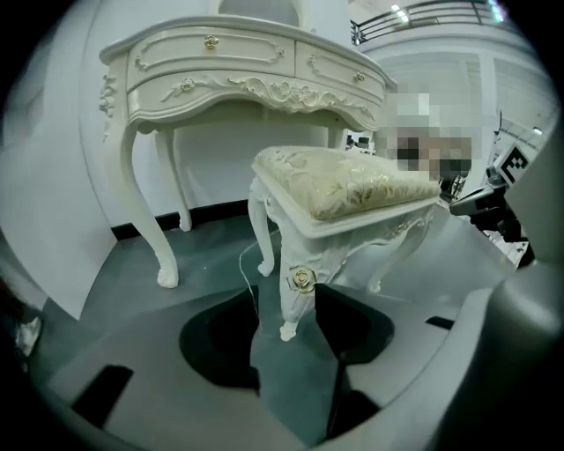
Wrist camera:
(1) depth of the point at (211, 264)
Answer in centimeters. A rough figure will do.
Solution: around 50 cm
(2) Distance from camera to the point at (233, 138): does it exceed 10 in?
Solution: yes
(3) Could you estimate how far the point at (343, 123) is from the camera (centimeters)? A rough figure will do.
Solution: around 38 cm
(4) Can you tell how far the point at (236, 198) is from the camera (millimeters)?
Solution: around 724 mm
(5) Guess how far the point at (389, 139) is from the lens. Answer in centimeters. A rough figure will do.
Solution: around 41 cm
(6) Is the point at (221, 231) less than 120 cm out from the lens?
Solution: yes
